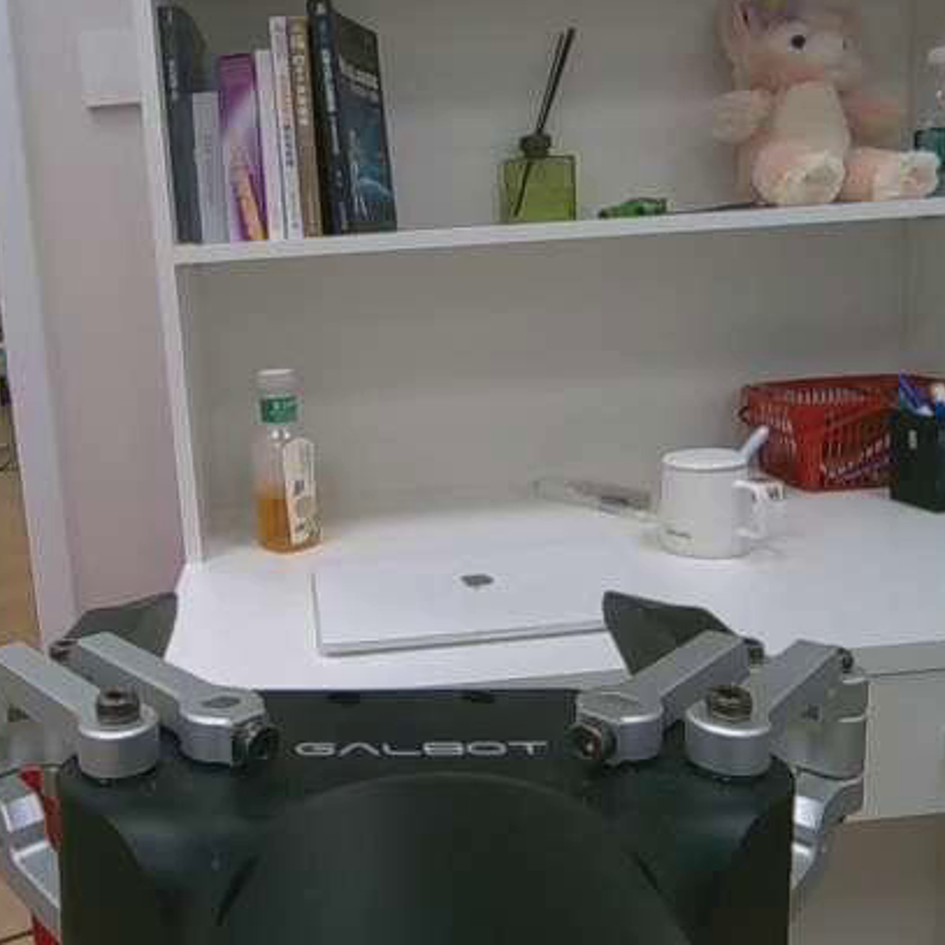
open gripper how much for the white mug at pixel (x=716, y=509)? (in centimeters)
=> 10.4 cm
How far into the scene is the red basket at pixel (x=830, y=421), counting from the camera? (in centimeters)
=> 108.7 cm
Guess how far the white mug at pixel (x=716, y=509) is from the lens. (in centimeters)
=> 90.2 cm
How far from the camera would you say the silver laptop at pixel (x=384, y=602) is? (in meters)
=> 0.826 m
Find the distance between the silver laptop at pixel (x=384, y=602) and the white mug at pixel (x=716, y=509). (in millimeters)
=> 347 mm
